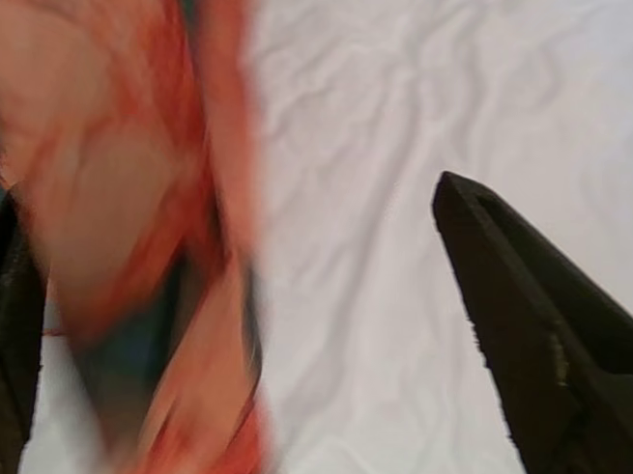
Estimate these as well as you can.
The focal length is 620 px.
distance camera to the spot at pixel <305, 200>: 615 millimetres.
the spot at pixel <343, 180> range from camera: 625 millimetres.
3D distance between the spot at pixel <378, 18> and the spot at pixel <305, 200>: 208 millimetres.
